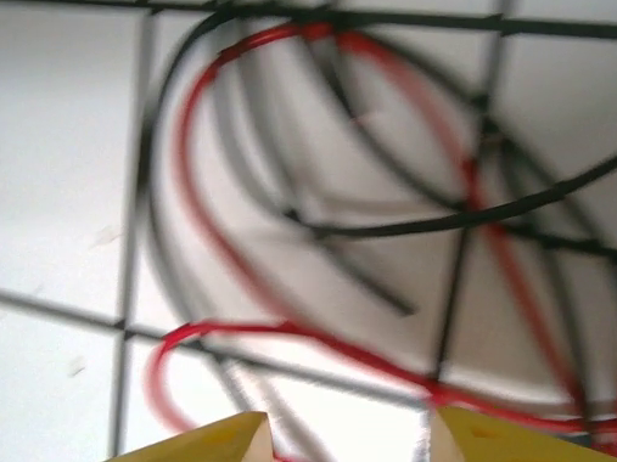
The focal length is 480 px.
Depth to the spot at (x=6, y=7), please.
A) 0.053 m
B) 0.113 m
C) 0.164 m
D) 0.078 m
C) 0.164 m
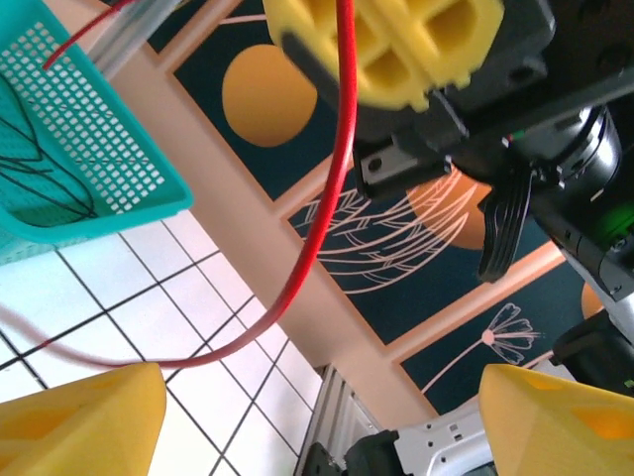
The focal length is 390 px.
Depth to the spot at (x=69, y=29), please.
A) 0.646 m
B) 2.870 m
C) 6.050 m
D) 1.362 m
A) 0.646 m
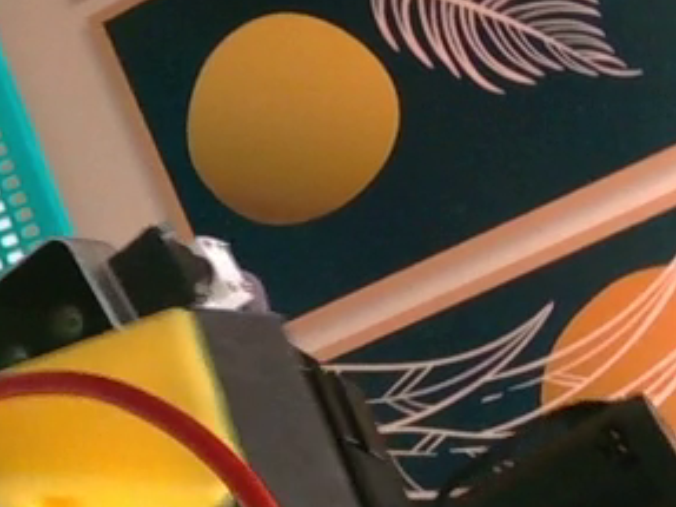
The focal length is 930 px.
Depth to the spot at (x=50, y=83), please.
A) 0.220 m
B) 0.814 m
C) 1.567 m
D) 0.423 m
B) 0.814 m
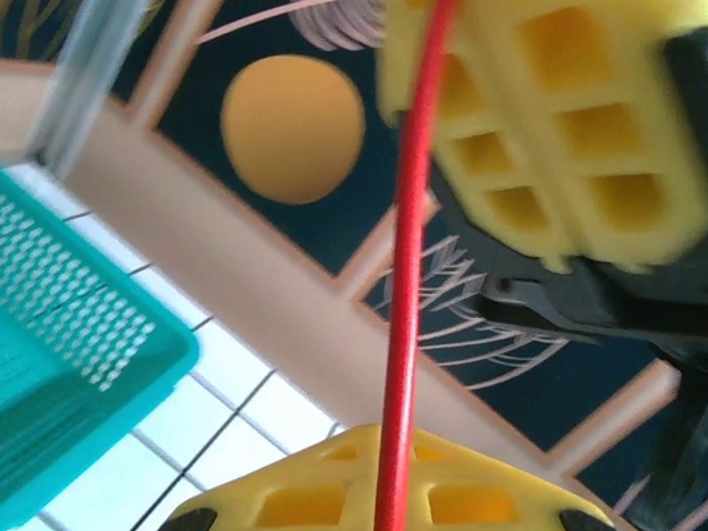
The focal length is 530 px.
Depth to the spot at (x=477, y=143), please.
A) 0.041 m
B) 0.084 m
B) 0.084 m
